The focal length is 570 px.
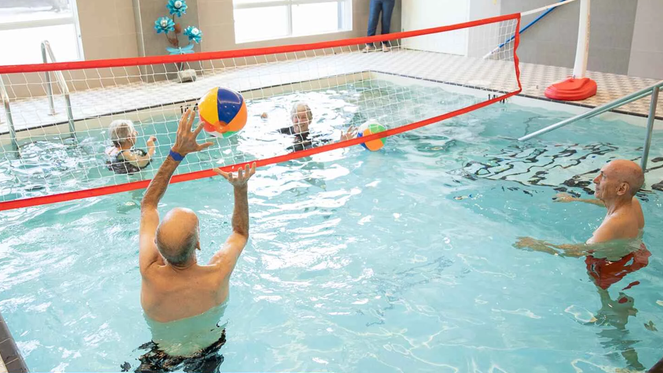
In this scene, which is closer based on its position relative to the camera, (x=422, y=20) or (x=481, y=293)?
(x=481, y=293)

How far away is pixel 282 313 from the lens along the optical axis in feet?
11.9

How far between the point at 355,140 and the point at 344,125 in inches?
90.0

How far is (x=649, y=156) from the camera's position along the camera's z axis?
6027 mm

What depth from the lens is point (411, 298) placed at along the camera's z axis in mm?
3780

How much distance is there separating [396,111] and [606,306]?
489 cm

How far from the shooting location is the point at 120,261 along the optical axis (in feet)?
13.9

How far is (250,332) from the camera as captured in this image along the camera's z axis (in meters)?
3.45

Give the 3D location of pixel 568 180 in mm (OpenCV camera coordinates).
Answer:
(2245, -53, 5526)

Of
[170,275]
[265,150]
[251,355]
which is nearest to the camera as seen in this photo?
[170,275]

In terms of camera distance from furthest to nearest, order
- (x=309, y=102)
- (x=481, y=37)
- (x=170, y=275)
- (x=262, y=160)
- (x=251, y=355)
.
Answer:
(x=481, y=37), (x=309, y=102), (x=262, y=160), (x=251, y=355), (x=170, y=275)

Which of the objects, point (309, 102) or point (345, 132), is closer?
point (345, 132)

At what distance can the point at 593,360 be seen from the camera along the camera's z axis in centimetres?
315

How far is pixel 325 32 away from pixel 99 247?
8555 mm

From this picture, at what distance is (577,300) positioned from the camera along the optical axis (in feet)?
12.2

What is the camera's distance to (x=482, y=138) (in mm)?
7004

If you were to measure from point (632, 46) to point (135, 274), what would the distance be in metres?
8.05

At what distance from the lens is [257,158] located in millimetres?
6409

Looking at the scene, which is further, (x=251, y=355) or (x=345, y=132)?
(x=345, y=132)

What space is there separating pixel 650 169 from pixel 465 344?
11.3 feet

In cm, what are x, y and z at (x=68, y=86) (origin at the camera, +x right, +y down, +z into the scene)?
(-420, -159, 897)

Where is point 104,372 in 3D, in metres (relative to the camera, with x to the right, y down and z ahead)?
(-1.26, 1.03, 3.06)

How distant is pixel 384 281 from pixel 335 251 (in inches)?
21.9
